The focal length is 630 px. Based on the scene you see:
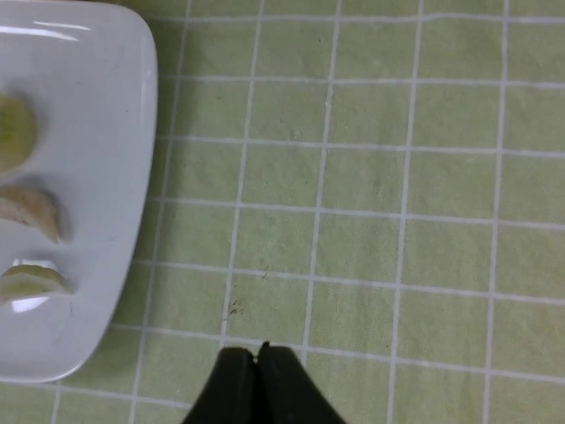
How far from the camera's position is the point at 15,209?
370mm

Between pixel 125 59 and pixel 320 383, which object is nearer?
pixel 320 383

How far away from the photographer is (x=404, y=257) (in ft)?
1.166

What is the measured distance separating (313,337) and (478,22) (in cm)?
20.3

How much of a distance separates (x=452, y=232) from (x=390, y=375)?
0.085 meters

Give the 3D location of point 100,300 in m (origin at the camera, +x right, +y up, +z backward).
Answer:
(-0.107, -0.052, -0.366)

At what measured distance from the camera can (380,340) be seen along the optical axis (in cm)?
34.7

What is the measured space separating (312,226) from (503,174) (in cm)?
10.7

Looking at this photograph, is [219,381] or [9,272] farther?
[9,272]

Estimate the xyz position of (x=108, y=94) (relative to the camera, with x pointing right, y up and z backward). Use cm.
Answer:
(-10.9, 7.4, -39.4)

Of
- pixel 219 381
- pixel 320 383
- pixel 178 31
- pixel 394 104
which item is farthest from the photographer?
pixel 178 31

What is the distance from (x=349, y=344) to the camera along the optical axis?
349mm

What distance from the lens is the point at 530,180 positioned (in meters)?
0.355

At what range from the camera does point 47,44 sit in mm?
407

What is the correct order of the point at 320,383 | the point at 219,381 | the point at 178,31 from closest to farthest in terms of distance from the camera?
the point at 219,381
the point at 320,383
the point at 178,31

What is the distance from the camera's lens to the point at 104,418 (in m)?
0.358

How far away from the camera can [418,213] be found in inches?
14.15

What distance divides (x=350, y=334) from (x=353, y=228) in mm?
59

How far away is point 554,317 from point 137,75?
0.271m

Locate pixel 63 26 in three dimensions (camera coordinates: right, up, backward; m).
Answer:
(-0.141, 0.119, -0.402)

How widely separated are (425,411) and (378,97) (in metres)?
0.177

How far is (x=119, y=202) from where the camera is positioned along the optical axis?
0.377 meters

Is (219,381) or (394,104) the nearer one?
(219,381)
